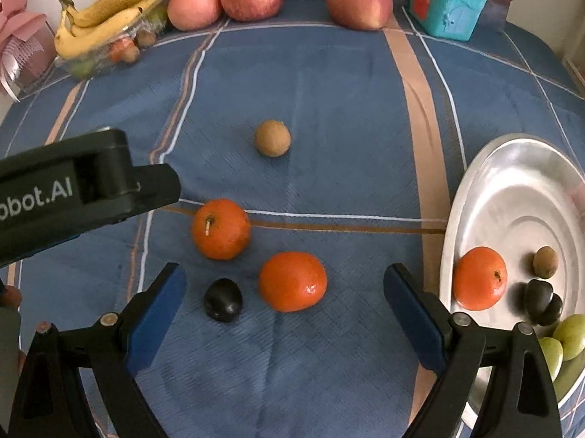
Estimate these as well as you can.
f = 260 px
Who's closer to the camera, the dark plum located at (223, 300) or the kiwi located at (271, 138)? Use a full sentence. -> Of the dark plum located at (223, 300) and the kiwi located at (271, 138), nearest the camera position is the dark plum.
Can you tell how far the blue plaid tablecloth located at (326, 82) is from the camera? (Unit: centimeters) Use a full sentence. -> The distance from the camera to the blue plaid tablecloth located at (326, 82) is 21.3 cm.
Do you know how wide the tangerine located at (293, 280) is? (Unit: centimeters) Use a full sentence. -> The real-world width of the tangerine located at (293, 280) is close to 3.8 cm.
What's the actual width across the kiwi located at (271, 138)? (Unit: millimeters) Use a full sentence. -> The real-world width of the kiwi located at (271, 138) is close to 27 mm.
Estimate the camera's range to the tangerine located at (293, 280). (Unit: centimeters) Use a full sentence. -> The estimated depth of the tangerine located at (293, 280) from the camera is 12.9 cm.
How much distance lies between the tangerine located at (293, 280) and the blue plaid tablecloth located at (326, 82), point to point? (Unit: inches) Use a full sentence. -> The tangerine located at (293, 280) and the blue plaid tablecloth located at (326, 82) sit about 6.7 in from each other.
